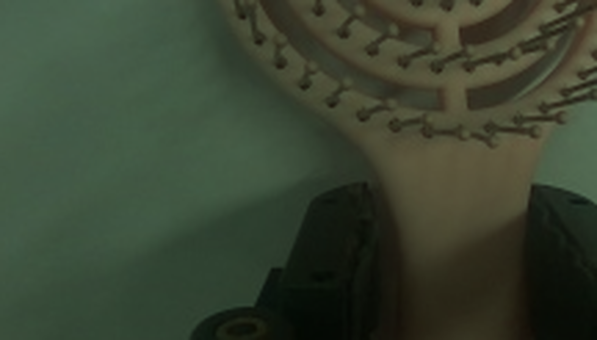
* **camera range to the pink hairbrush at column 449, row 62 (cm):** 8.7
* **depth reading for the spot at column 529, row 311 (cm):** 8.4
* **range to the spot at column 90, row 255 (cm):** 10.8
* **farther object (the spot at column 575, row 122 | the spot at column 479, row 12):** spot at column 575, row 122
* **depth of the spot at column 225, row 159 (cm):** 10.8
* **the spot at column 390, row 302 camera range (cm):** 9.0
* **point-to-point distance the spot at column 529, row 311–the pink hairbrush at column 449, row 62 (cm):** 3.9
